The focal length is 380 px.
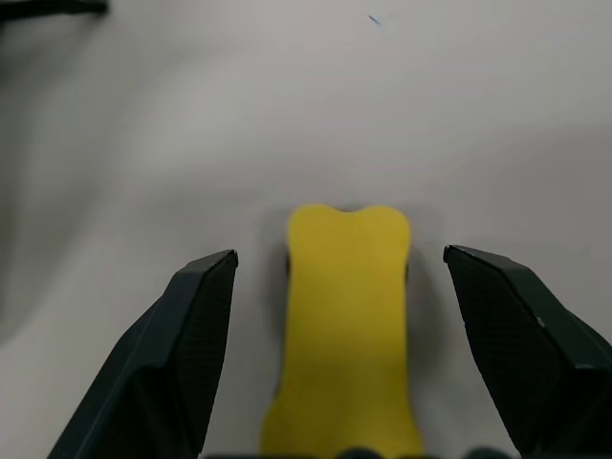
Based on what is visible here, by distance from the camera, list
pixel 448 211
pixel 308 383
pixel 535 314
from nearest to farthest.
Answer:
pixel 535 314
pixel 308 383
pixel 448 211

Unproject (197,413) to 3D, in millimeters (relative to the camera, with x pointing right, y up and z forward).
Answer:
(-19, -34, 69)

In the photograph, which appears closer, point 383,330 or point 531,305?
point 531,305

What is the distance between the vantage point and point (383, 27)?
16.9 cm

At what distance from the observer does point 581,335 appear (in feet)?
0.206

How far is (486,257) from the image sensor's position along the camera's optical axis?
0.282 ft

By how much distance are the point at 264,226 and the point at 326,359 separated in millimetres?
52

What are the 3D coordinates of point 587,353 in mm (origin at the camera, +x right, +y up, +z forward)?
(46, -20, 60)

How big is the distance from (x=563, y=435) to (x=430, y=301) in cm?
5.4

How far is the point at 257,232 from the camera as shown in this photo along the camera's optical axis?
0.420 ft

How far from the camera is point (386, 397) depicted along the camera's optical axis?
9.0 centimetres

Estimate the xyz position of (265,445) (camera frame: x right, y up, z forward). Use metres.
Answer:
(-0.008, -0.049, 0.085)

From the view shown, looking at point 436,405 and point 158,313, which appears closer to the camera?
point 158,313

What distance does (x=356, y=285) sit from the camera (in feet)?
0.337

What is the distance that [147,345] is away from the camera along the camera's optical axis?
2.45 inches

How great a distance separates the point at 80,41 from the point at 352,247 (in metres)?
0.160

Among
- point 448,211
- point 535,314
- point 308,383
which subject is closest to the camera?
point 535,314

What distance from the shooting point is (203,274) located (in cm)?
7.8

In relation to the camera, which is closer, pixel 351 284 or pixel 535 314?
pixel 535 314

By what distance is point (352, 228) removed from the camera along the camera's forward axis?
111mm

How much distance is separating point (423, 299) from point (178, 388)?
0.261ft

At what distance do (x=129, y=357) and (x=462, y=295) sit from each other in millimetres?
76
